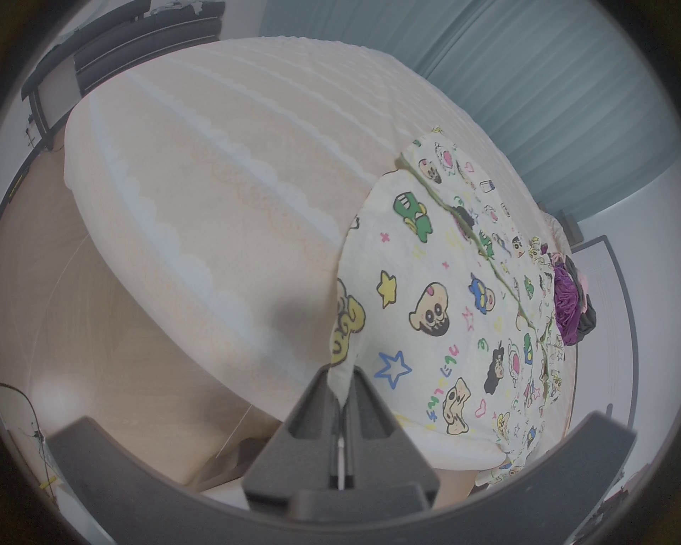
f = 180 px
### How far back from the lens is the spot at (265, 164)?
11.8 centimetres

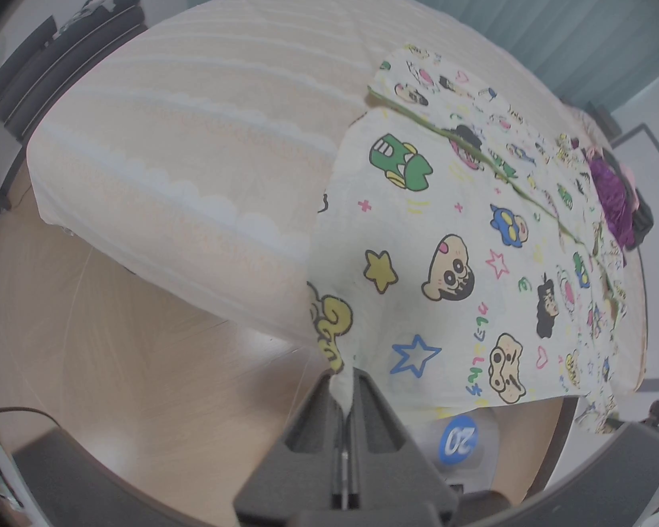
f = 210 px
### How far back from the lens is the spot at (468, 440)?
24.1 centimetres

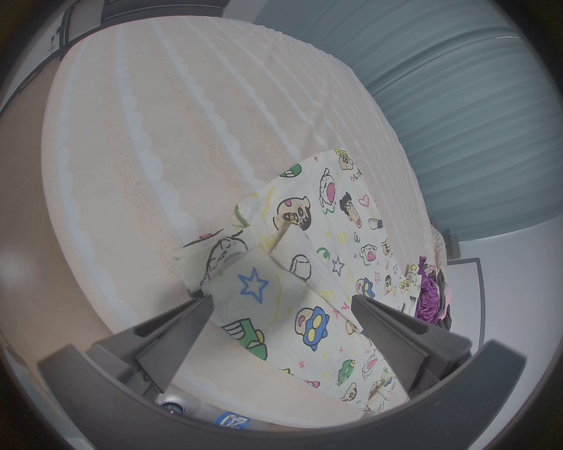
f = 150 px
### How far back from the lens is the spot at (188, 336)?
6.1 centimetres

